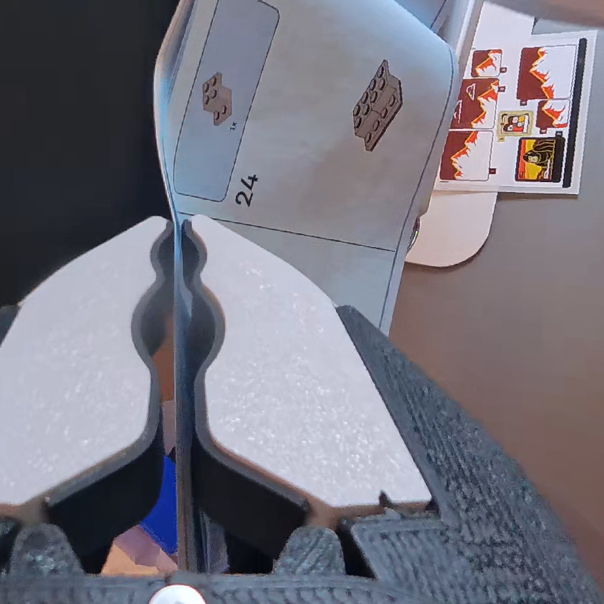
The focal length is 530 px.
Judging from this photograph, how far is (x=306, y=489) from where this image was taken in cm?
7.0

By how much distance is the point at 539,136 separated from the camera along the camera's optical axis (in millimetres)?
366

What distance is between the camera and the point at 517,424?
0.39 metres

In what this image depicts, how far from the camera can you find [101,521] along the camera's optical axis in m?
0.07

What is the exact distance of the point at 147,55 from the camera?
0.405 feet

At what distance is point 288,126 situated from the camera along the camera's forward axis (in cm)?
15.5

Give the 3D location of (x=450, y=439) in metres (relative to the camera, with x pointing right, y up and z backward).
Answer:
(0.018, -0.018, -0.081)

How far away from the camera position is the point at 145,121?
0.423 ft

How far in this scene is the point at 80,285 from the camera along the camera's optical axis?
93 mm

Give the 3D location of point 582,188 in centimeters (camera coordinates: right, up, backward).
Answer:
(16.1, 7.2, -36.5)

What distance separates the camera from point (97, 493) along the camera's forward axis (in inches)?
2.57

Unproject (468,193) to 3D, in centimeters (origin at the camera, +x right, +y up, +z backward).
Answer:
(10.2, 7.4, -37.7)
